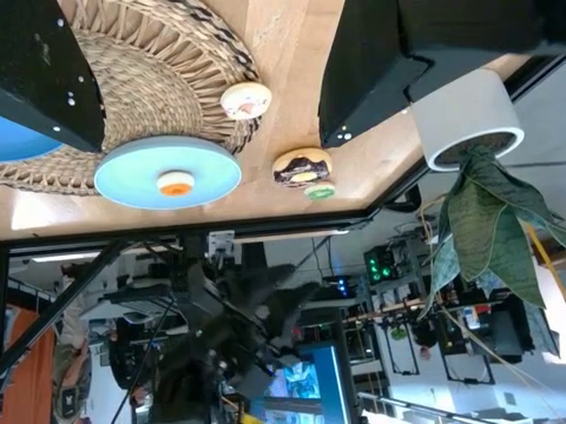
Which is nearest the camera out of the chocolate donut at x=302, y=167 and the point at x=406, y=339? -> Looking at the chocolate donut at x=302, y=167 and the point at x=406, y=339, what sits nearer the lens is the chocolate donut at x=302, y=167.
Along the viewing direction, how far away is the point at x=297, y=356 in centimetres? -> In camera coordinates, the point at x=297, y=356 has a depth of 46.4 cm.
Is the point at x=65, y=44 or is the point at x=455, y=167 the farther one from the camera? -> Between the point at x=65, y=44 and the point at x=455, y=167, the greater distance from the camera belongs to the point at x=455, y=167.
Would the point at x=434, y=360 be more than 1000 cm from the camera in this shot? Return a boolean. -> false
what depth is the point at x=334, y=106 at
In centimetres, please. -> By my estimate, the point at x=334, y=106 is 9.1 cm from the camera.
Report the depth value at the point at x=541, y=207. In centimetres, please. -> The image puts the point at x=541, y=207 at a depth of 35.9 cm.
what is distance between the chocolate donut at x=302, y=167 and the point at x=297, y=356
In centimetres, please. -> Taking depth into account, the chocolate donut at x=302, y=167 and the point at x=297, y=356 are 23.8 cm apart.
